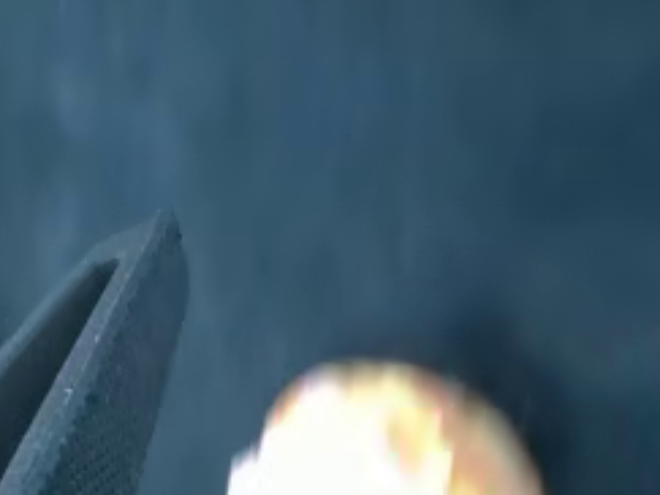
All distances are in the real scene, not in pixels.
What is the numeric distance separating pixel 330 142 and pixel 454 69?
34 mm

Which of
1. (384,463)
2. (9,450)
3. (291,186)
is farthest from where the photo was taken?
(291,186)

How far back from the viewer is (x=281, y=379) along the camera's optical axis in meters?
0.237

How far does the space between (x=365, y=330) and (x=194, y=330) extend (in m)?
0.045

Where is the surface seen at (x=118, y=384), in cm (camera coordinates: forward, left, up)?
(10.4, 2.4, -1.6)

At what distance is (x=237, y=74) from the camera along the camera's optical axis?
0.701ft

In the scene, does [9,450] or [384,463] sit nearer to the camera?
[9,450]

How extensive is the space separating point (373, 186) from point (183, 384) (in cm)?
7.7

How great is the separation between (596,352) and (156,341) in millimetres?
137

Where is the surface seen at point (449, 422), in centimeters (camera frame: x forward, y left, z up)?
(20.7, -2.9, -4.2)

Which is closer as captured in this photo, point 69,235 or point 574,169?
point 574,169

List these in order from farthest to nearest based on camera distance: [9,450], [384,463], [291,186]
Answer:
[291,186] > [384,463] > [9,450]

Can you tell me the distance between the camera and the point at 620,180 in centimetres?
20.5

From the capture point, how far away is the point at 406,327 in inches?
8.89

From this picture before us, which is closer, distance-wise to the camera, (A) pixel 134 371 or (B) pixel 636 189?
(A) pixel 134 371

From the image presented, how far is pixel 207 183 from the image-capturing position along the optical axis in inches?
8.80

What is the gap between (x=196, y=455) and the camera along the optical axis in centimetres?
24.8

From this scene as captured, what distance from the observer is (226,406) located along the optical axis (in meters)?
0.242

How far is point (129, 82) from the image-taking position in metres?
0.219

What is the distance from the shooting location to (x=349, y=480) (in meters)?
0.194

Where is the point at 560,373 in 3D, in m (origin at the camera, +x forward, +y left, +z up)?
(0.222, -0.060, -0.033)

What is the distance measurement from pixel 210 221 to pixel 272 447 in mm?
58

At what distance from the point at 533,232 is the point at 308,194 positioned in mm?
56
